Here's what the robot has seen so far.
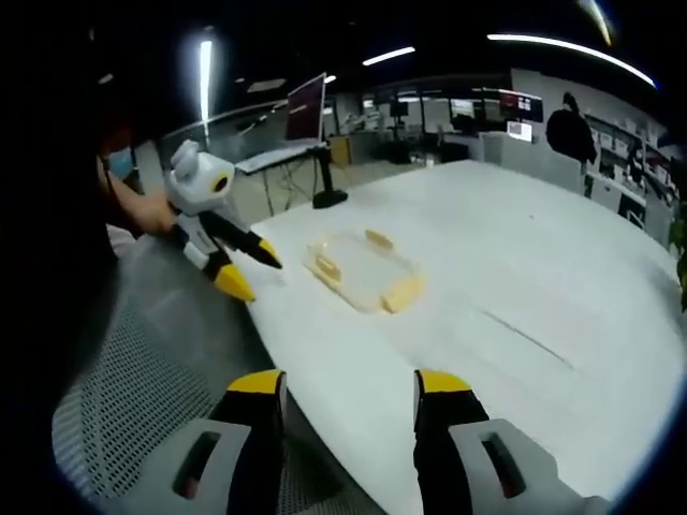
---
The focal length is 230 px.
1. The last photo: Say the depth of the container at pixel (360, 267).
13.4 inches
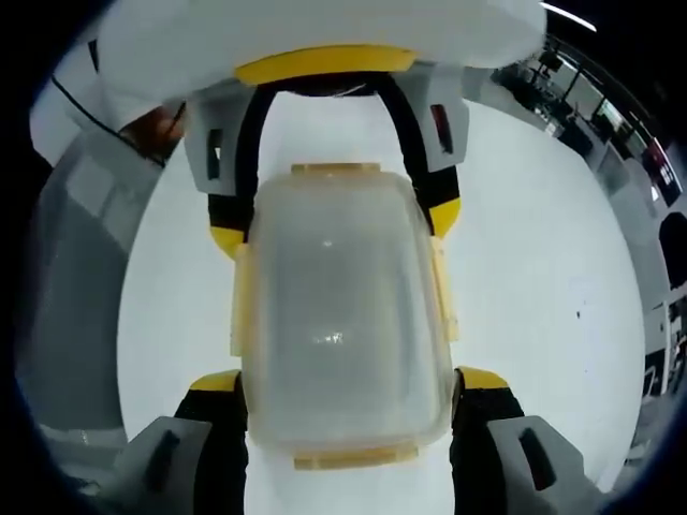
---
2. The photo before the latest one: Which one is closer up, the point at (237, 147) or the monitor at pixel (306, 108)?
the monitor at pixel (306, 108)
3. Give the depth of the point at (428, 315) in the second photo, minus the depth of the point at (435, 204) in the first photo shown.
-14.7 inches
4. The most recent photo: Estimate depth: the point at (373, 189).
6.6 inches
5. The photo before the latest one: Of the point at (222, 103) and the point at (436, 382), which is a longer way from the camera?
the point at (222, 103)
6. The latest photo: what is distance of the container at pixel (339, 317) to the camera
5.5 inches
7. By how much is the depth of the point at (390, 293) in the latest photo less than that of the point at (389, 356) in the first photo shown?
2.7 inches
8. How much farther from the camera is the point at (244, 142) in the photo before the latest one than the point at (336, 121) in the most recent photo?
166.5 inches
